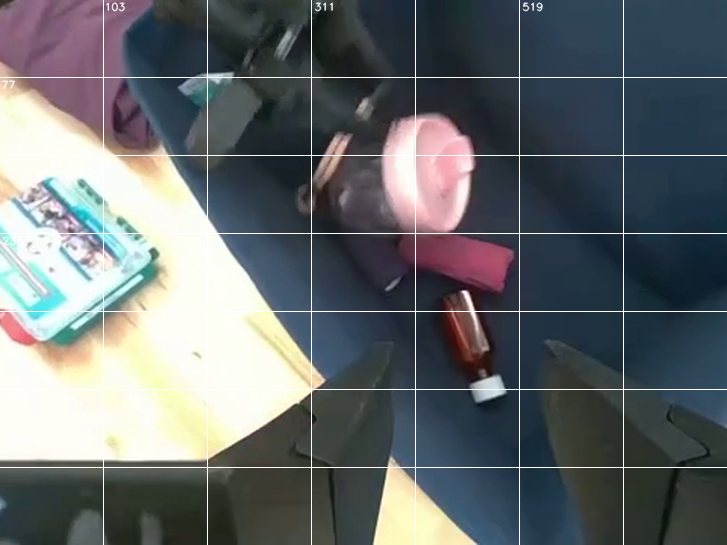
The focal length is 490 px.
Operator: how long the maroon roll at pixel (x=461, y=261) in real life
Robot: I'd put the maroon roll at pixel (x=461, y=261) at 11 centimeters.
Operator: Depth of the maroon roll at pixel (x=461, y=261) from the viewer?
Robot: It's about 47 centimeters away.
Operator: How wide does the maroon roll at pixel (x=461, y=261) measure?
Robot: It measures about 4 centimeters.
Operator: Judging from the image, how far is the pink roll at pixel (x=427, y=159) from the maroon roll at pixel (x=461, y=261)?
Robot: My estimate is 15 centimeters.
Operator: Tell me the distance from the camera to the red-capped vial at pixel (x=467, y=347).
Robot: Estimated at 44 centimeters.
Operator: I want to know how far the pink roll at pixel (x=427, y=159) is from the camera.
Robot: Depth: 35 centimeters.
